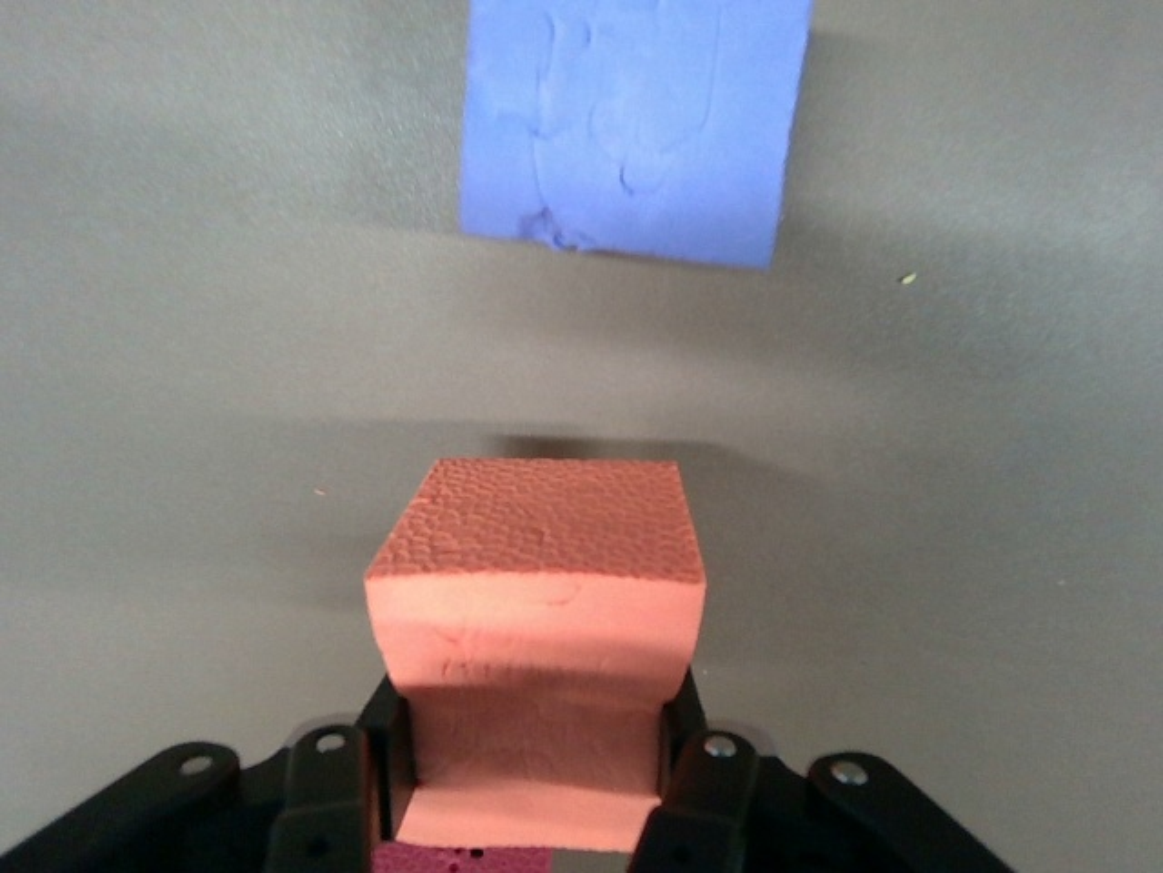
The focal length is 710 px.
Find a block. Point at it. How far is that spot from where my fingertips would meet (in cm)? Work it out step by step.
Where the fingertips would meet: at (542, 710), depth ≈ 16.4 cm
Block: at (538, 586), depth ≈ 12.2 cm
Forward = object depth - fingertip depth = 12.2 - 16.4 = -4.2 cm
Right of the fingertips ≈ 0.2 cm
Down from the fingertips ≈ -3.8 cm
Distance = √(forward² + right² + down²) = √((-4.2)² + 0.2² + (-3.8)²) = 5.7 cm
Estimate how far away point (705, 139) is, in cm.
13.1
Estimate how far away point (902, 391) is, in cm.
20.4
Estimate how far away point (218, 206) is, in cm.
19.5
